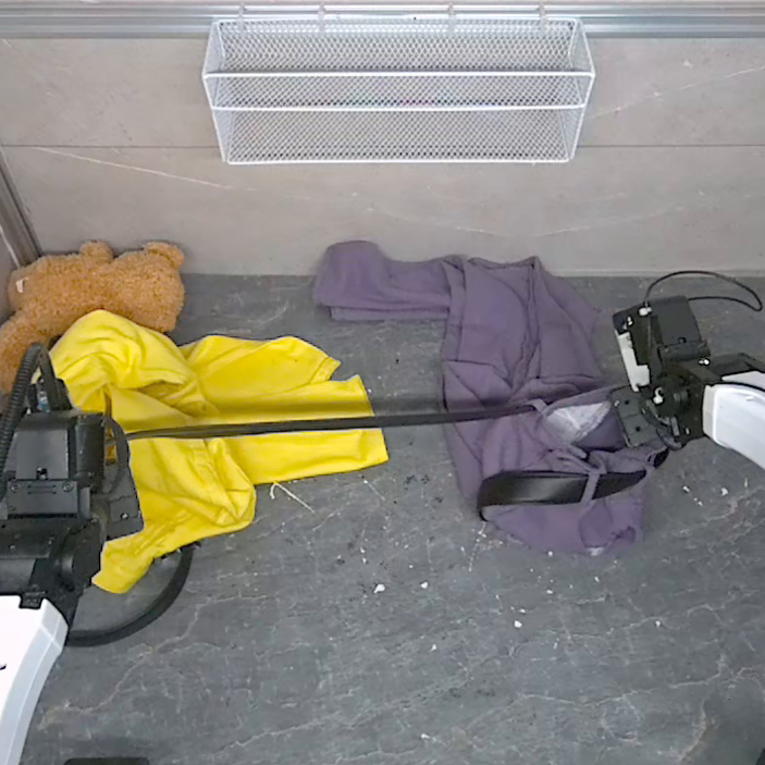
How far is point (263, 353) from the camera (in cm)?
112.9
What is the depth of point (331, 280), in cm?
119.4
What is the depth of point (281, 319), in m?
1.185
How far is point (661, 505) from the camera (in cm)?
99.1
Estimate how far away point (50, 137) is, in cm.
107.5
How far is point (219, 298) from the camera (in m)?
1.209
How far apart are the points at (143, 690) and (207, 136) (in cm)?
62.1
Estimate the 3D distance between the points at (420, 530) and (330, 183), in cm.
50.4
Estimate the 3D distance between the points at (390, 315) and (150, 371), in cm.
37.6
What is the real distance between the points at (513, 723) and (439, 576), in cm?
17.4
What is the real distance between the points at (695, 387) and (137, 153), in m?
0.795
